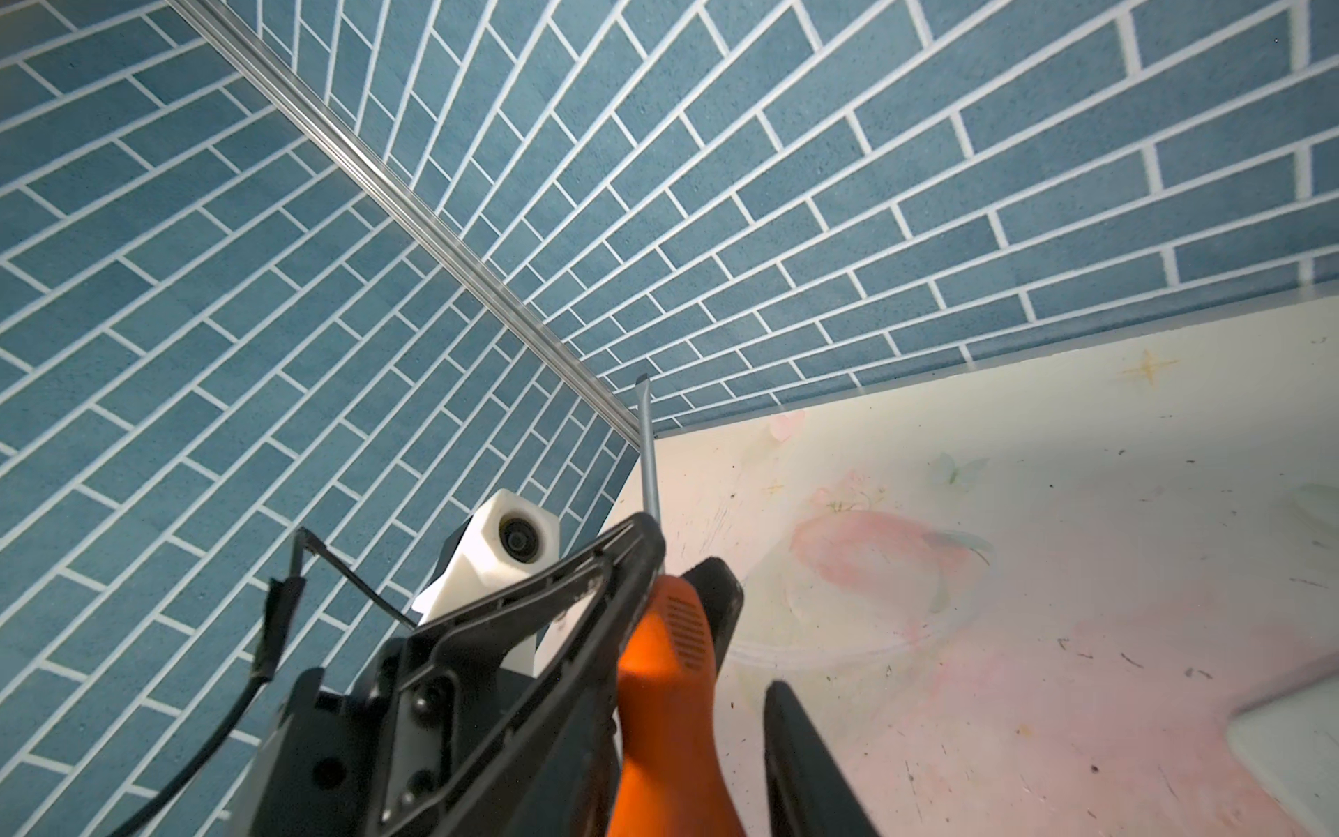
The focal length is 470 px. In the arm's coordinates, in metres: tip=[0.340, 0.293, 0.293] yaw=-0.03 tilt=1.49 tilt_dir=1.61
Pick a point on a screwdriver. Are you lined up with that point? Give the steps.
Screwdriver: at (667, 689)
Spot straight below the gripper: (676, 709)
Error right in the picture ≈ 0.002 m
Error up in the picture ≈ 0.001 m
Picture right, in the arm's axes = (cos(yaw), sin(yaw)) = (cos(-0.03), sin(-0.03)) = (1.000, -0.030)
Picture up, in the arm's axes = (-sin(yaw), cos(yaw)) = (0.030, 1.000)
Move = error right × picture right + error up × picture up = 0.002 × (1.000, -0.030) + 0.001 × (0.030, 1.000) = (0.002, 0.001) m
New position = tip + move = (0.340, 0.293) + (0.002, 0.001) = (0.342, 0.294) m
Length of the move = √(0.002² + 0.001²) = 0.002 m
Lined up (within 0.02 m)? 0.002 < 0.02, so yes
